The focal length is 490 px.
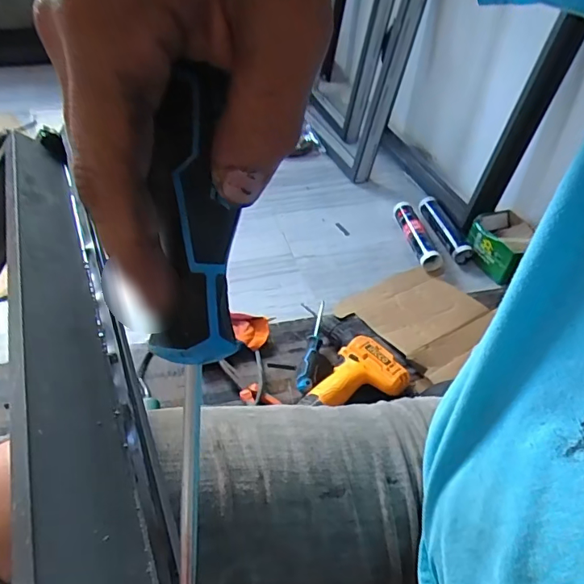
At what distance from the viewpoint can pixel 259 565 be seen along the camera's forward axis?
26.8 centimetres

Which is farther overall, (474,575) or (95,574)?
(474,575)

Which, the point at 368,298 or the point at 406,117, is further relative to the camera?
the point at 406,117

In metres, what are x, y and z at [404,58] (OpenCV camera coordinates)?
(0.279, -0.579, 1.203)

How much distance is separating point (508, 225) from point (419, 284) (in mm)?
276

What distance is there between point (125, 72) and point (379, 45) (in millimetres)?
1335

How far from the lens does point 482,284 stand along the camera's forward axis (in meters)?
1.063

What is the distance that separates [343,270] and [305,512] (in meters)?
0.801

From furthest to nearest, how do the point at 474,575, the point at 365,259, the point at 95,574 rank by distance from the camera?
the point at 365,259
the point at 474,575
the point at 95,574

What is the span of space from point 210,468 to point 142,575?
0.077 metres

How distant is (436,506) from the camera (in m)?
0.279

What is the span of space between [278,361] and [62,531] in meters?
0.674

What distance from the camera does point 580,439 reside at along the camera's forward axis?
0.701ft

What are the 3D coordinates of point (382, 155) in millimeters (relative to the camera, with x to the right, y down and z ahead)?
(259, -391, 1387)

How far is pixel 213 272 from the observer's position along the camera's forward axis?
0.160 metres

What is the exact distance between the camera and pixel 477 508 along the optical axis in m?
0.248

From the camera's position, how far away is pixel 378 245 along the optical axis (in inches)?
44.97

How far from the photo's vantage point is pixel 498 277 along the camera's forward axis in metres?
1.059

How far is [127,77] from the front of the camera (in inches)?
4.83

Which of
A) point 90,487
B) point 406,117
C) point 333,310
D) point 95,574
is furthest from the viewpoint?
point 406,117

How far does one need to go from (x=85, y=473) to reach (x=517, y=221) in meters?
1.107

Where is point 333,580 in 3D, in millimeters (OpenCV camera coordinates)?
(24, 170, 286)

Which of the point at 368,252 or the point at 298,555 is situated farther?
the point at 368,252
